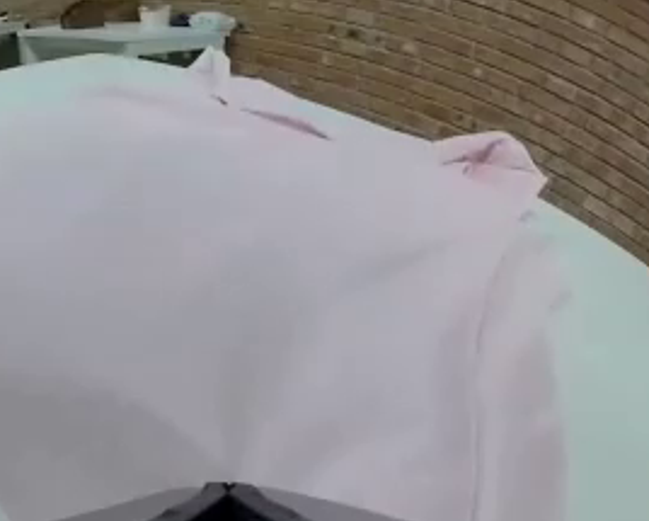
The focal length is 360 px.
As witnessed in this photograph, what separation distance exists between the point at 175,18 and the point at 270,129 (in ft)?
5.04

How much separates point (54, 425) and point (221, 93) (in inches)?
16.92

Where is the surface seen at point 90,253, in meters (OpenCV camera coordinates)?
(-0.118, -0.007, 0.162)

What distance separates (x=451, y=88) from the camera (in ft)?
4.24

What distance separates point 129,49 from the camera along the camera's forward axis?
106.7cm

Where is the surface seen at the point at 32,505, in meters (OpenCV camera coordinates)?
(-0.090, 0.078, 0.076)

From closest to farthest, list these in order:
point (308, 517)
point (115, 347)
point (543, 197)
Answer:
1. point (308, 517)
2. point (115, 347)
3. point (543, 197)

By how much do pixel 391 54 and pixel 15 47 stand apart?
2.82 m

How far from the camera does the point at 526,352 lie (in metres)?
0.20

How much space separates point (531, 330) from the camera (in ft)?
0.70

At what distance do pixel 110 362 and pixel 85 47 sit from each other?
1525 mm

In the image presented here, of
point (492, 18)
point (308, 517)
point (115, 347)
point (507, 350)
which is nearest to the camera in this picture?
point (308, 517)

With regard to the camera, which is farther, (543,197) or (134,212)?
(543,197)

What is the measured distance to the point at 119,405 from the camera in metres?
0.11

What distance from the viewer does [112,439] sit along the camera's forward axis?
0.335 feet

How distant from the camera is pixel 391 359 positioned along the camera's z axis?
0.16m

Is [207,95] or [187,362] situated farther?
[207,95]

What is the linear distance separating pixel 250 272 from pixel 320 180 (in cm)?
13.1

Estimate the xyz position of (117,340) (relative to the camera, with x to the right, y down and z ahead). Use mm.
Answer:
(-83, 31, 129)

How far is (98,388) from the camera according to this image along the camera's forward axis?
0.362 feet

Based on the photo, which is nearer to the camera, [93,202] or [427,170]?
[93,202]

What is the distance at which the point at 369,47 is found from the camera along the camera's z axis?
133.4cm

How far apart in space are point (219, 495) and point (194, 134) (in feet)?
0.99
